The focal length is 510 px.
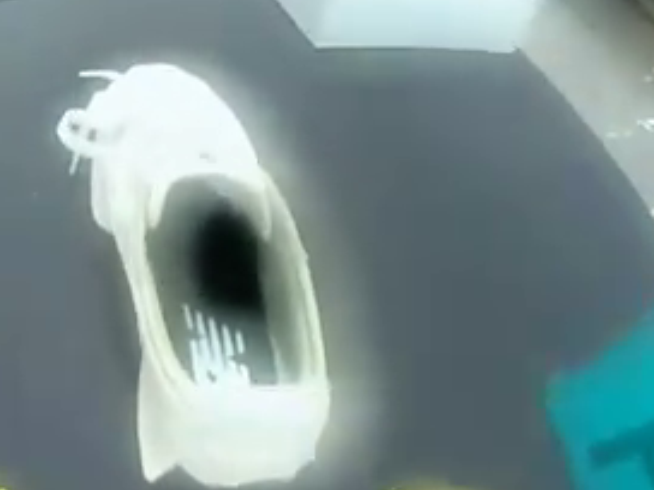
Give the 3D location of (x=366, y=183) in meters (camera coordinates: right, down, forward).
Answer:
(0.031, -0.047, 0.385)

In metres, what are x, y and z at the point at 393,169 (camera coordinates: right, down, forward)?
(0.054, -0.061, 0.403)

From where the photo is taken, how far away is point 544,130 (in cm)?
51.1

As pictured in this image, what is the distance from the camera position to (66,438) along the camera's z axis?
0.23 metres

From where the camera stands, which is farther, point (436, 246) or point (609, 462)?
point (436, 246)

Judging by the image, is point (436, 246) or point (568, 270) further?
point (568, 270)

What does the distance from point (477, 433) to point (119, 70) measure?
1.287 feet

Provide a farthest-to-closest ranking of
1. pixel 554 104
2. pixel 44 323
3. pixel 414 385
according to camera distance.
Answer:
pixel 554 104 > pixel 414 385 > pixel 44 323

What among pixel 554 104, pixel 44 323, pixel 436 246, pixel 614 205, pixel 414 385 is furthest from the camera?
pixel 554 104

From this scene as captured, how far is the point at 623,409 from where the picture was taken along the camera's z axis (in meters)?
0.26

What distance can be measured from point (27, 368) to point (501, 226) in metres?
0.36

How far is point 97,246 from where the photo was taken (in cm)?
29.6

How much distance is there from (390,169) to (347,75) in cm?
11.8

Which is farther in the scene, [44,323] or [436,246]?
[436,246]

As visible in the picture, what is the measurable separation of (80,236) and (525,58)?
574mm

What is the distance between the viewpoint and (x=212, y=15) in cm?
47.1

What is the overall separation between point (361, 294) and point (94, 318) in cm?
16.7

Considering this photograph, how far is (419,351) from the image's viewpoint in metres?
0.32

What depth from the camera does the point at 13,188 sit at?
0.995 feet

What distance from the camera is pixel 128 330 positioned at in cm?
27.1

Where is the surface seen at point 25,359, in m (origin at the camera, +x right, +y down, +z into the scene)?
(-0.168, 0.062, 0.244)

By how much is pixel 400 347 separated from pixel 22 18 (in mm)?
471

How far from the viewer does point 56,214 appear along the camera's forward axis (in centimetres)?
30.1
